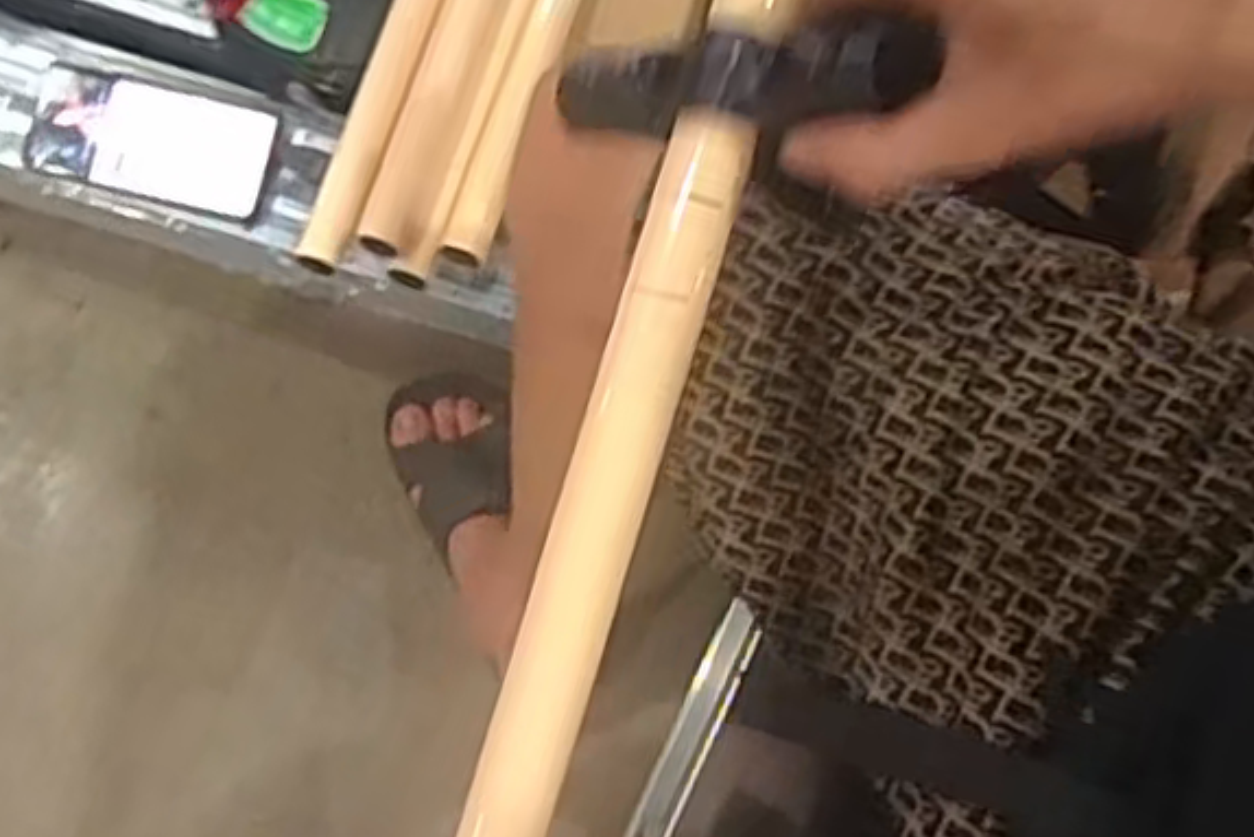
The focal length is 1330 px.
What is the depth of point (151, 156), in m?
0.867
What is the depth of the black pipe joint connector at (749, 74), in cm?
41.4
